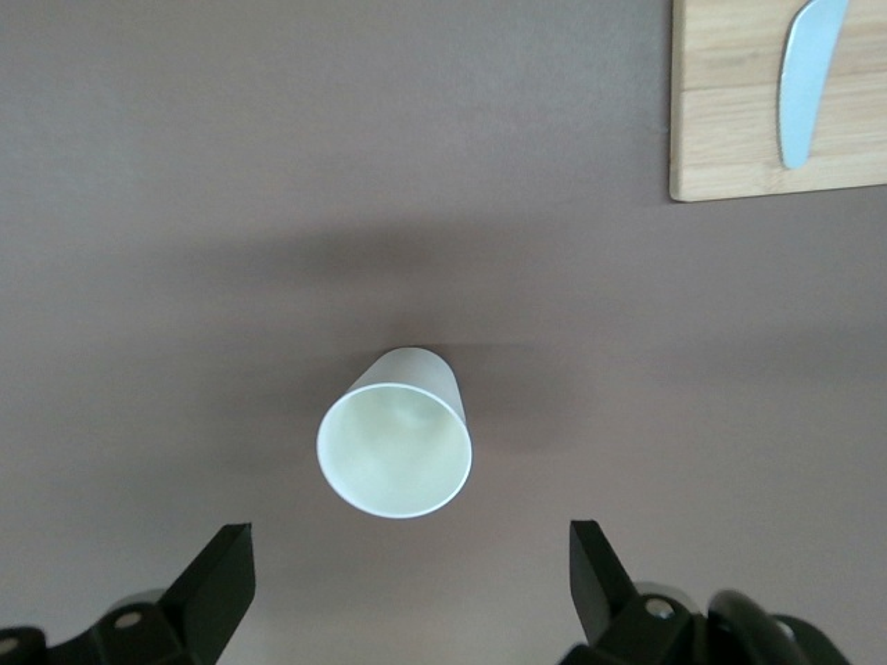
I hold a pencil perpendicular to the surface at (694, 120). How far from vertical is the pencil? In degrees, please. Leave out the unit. 2
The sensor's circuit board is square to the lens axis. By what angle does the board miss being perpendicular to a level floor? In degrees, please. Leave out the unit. 72
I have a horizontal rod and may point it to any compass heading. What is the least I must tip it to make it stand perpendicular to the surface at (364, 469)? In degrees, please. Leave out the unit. 16
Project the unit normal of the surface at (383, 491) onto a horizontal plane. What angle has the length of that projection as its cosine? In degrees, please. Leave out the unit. 19
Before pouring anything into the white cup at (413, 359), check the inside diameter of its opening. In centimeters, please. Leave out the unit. 7.0
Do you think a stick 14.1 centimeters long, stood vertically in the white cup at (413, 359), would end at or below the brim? No
